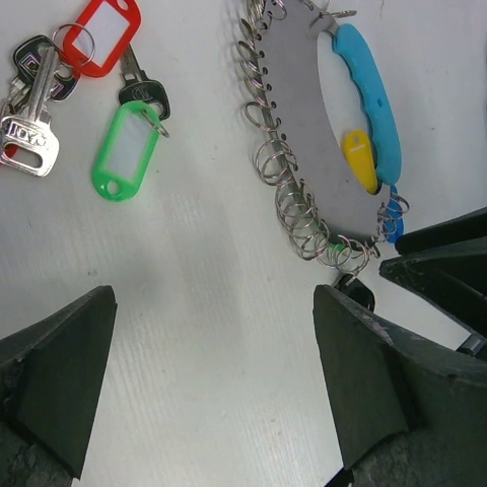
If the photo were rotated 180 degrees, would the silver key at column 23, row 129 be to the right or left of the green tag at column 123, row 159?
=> right
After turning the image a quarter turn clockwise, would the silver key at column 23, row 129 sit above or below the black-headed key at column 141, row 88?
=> above
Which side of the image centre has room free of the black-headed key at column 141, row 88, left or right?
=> right
